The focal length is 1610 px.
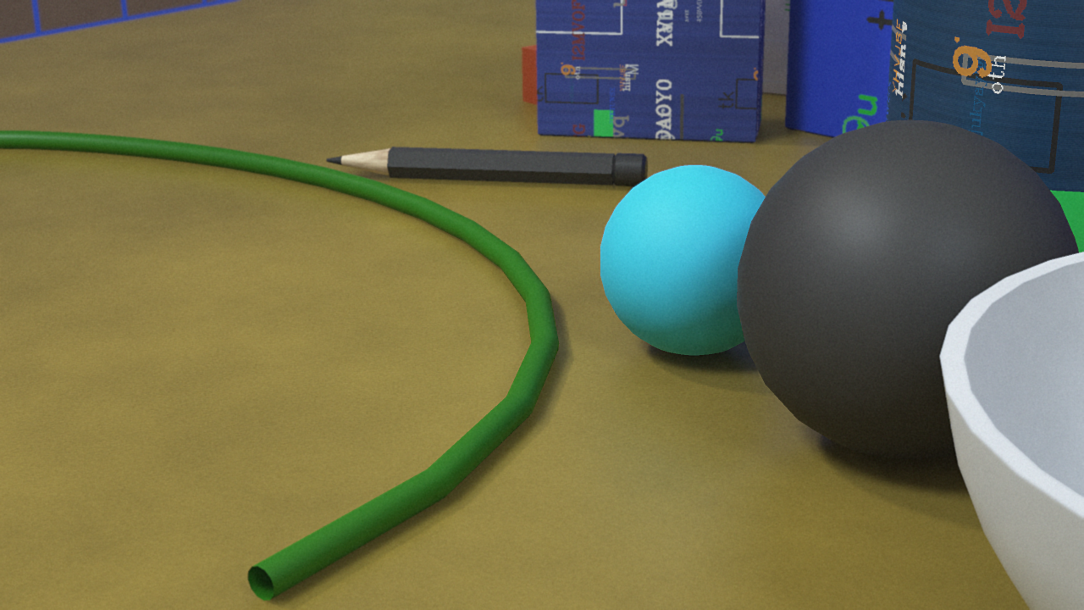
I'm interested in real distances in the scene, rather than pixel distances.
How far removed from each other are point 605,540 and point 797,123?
0.28m

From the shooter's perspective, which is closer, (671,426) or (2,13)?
(671,426)

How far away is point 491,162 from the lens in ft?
1.52

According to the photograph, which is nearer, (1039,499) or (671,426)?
(1039,499)

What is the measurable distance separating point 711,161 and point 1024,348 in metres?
0.25

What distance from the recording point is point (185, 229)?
429 millimetres

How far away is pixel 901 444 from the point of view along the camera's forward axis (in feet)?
0.90

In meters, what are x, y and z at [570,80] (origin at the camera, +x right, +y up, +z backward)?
(0.009, 0.071, -0.508)

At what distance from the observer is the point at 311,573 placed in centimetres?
25.4

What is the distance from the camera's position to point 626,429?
0.31 meters

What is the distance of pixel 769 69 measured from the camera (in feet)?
1.85

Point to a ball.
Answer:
(680, 257)

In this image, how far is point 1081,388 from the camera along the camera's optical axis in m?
0.25

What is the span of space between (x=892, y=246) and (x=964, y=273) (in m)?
0.01

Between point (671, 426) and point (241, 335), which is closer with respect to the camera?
point (671, 426)

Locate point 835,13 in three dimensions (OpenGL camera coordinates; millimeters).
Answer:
(90, 90, -495)

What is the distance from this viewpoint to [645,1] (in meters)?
0.49

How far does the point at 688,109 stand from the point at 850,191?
0.787 ft
